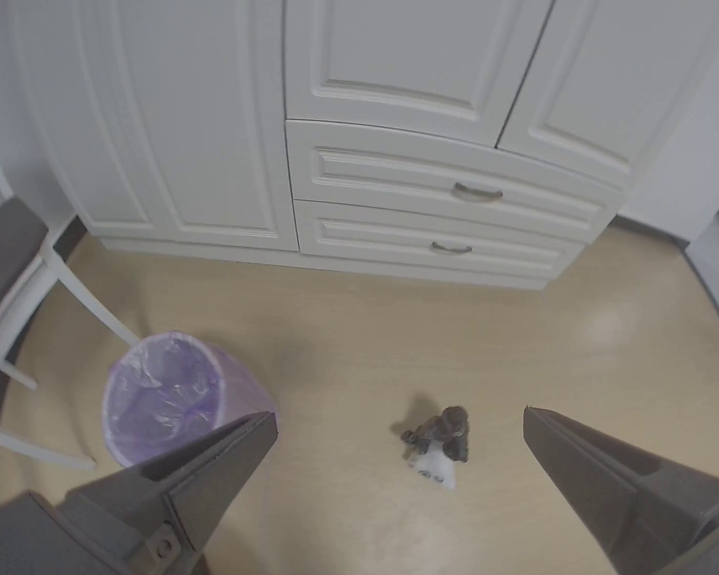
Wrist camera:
Question: Need depth of the point at [630, 320] from the camera. In centimetres, please. Number only.
Answer: 75

Question: Quick one: depth of the point at [562, 246]? In centimetres, please. Number only.
Answer: 61

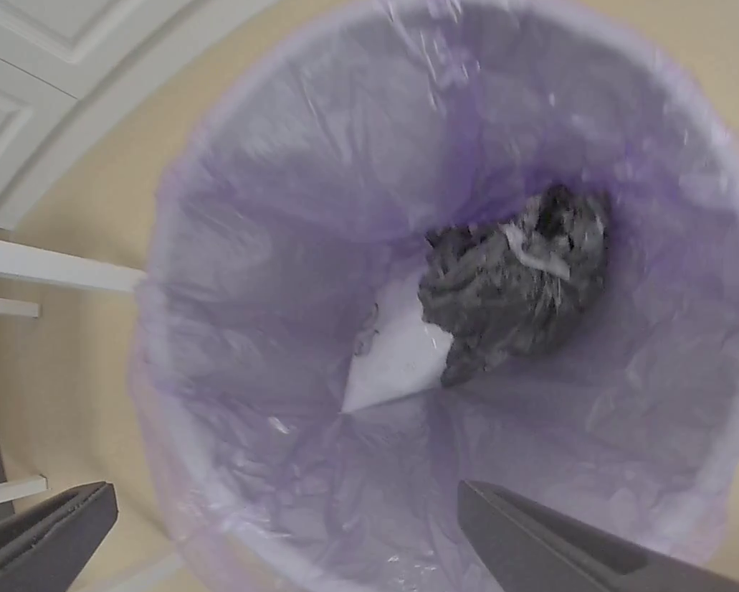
Question: Need depth of the point at [335, 36] from the camera. In centimetres, please. Number only.
Answer: 13

Question: Quick one: depth of the point at [172, 13]? In centimetres, please. Number only.
Answer: 37

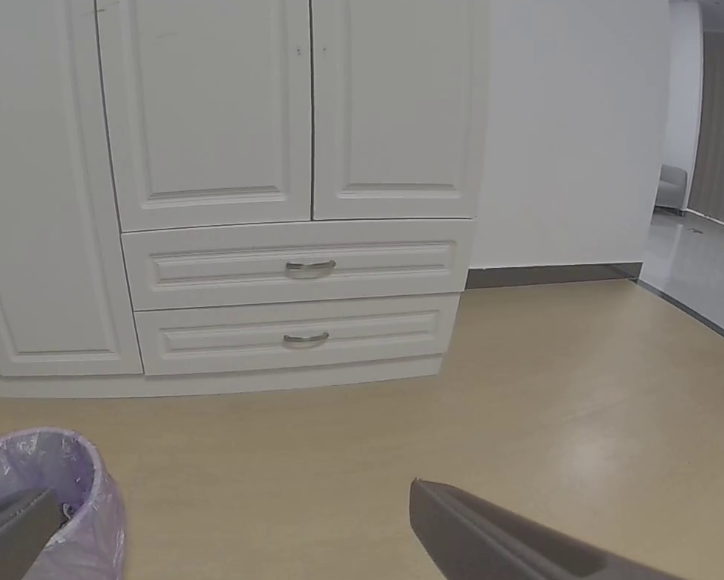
Question: Need depth of the point at [112, 249] from the camera. In centimetres, please. Number only.
Answer: 66

Question: Quick one: depth of the point at [99, 120]? In centimetres, please. Number only.
Answer: 56

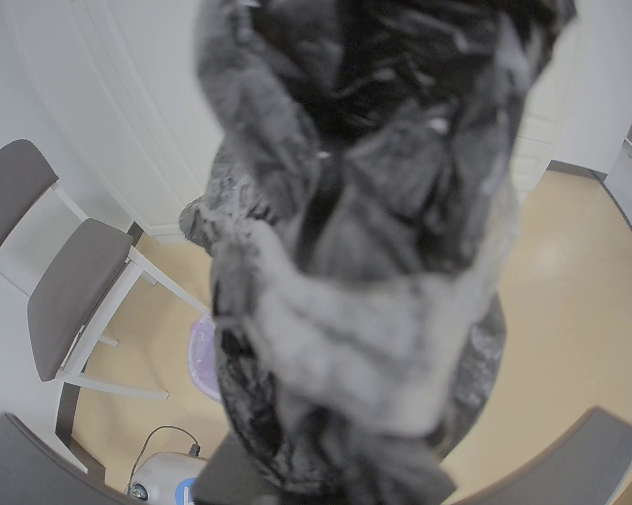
Question: Need depth of the point at [179, 127] from the camera. In centimetres, please. Number only.
Answer: 46

Question: Quick one: depth of the point at [204, 116]? In centimetres, please. Number only.
Answer: 44

